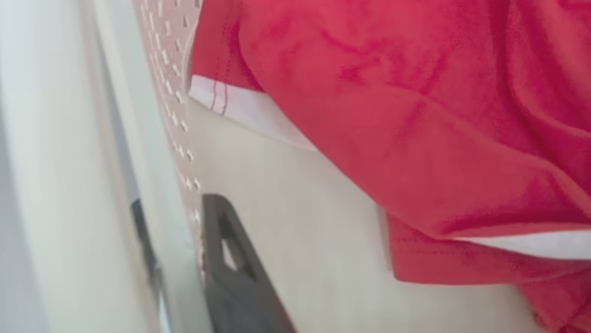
- Find the depth of point x=417, y=20.
- About 0.198 m
- What distance is point x=492, y=63 from the camera at?
- About 0.201 m
- how far is point x=492, y=63 from point x=341, y=5 in real life
- About 0.061 m
